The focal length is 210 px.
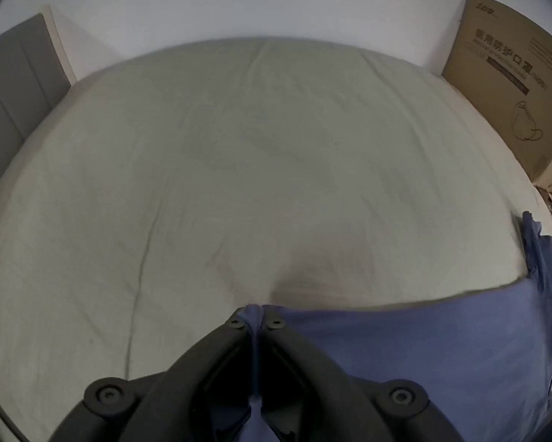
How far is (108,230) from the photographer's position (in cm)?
14.1

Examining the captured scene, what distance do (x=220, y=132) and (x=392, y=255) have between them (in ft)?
0.668

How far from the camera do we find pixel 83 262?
0.123 meters

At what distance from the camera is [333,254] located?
0.483 feet

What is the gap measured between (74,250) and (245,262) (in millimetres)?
159

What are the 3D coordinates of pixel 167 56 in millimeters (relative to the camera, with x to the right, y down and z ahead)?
(-275, -440, 389)

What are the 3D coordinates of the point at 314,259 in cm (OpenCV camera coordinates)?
(2.7, 2.7, 14.5)

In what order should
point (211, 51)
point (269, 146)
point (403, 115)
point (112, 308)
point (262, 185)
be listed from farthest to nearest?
point (211, 51) > point (403, 115) > point (269, 146) > point (262, 185) > point (112, 308)

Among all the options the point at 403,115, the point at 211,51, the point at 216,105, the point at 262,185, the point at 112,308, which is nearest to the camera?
the point at 112,308

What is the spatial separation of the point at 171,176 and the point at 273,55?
1.267 ft

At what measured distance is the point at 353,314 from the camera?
0.126m

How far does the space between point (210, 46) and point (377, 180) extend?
56.6cm

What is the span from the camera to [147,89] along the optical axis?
0.895 ft

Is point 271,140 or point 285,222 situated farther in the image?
point 271,140

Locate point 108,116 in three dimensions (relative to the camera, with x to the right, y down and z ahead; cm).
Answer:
(-26.3, -16.8, 23.3)

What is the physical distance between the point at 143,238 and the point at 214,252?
0.199 feet

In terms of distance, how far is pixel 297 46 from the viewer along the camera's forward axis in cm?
42.4

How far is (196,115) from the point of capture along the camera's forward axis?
22.4 centimetres

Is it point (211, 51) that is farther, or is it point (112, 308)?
point (211, 51)

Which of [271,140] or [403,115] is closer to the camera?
[271,140]

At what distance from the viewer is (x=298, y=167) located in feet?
0.611

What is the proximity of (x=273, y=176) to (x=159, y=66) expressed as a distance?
44.6 cm

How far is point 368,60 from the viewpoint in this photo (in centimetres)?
42.9
